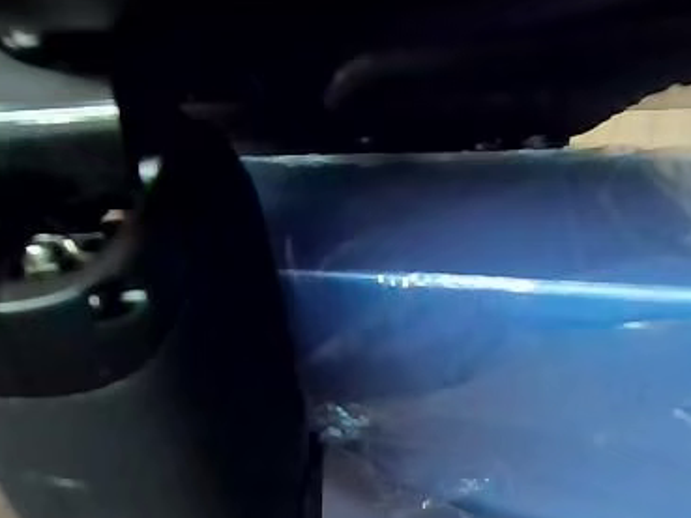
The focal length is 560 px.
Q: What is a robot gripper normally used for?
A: Grasping and holding objects
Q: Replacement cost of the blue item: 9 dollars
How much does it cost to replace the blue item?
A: Replacing the blue item costs 9 dollars.
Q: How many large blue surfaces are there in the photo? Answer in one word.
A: One
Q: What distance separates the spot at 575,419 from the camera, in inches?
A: 2.7 in
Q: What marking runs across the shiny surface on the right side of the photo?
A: A thin, bright, roughly horizontal streak runs across it.
